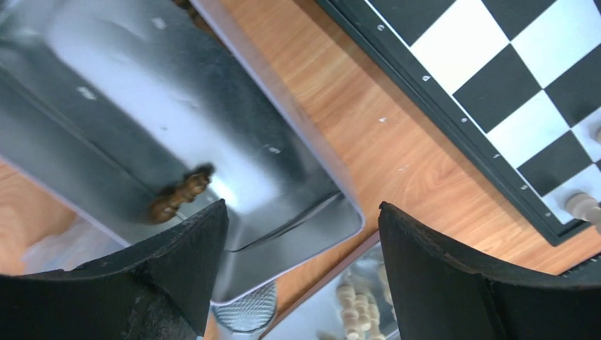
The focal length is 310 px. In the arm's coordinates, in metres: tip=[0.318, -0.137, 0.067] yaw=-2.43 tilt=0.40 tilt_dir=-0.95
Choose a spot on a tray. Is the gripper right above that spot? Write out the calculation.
Tray: pixel (142, 106)
Where the gripper would land: (300, 158)
Gap right in the image ≈ -0.091 m
Gap up in the image ≈ 0.035 m
Image right, in the arm's axes = (cos(yaw), sin(yaw)) = (cos(-2.43), sin(-2.43)) = (-0.757, -0.653)
Image up, in the arm's axes = (-sin(yaw), cos(yaw)) = (0.653, -0.757)
Move = gap right × image right + gap up × image up = -0.091 × (-0.757, -0.653) + 0.035 × (0.653, -0.757) = (0.092, 0.033) m
New position = tip + move = (0.318, -0.137) + (0.092, 0.033) = (0.410, -0.104) m
Distance to move = √(0.092² + 0.033²) = 0.098 m
Lined up (within 0.02 m)? 0.098 ≥ 0.02, so no
